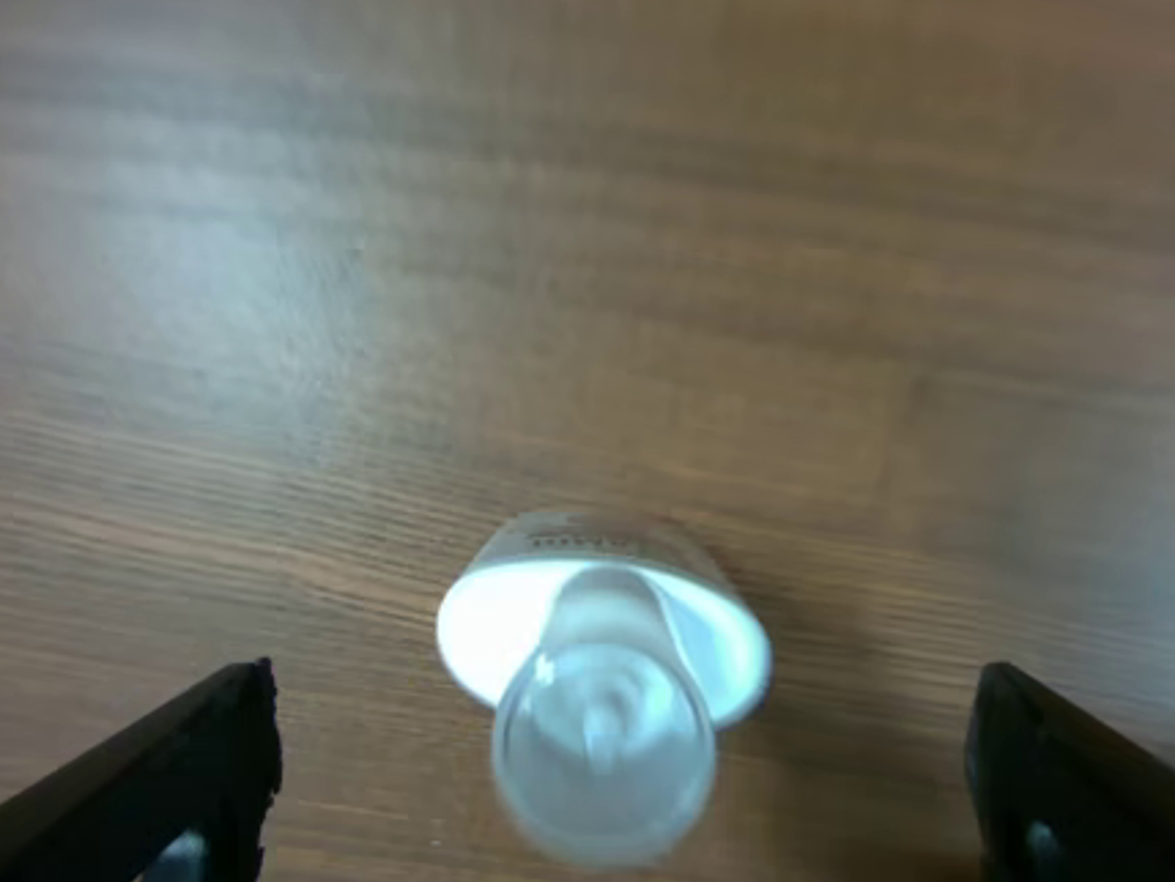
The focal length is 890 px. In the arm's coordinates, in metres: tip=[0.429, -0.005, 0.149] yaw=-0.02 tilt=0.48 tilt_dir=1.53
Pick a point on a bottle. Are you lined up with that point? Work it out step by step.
Bottle: pixel (601, 628)
Spot straight below the gripper: (623, 644)
Error right in the picture ≈ -0.003 m
Error up in the picture ≈ 0.001 m
Picture right, in the arm's axes = (cos(yaw), sin(yaw)) = (cos(-0.02), sin(-0.02)) = (1.000, -0.020)
Picture up, in the arm's axes = (-sin(yaw), cos(yaw)) = (0.020, 1.000)
Move = error right · picture right + error up · picture up = -0.003 · (1.000, -0.020) + 0.001 · (0.020, 1.000) = (-0.003, 0.001) m
New position = tip + move = (0.429, -0.005) + (-0.003, 0.001) = (0.426, -0.004) m
Distance to move = √((-0.003)² + 0.001²) = 0.003 m
Lined up (within 0.02 m)? 0.003 < 0.02, so yes
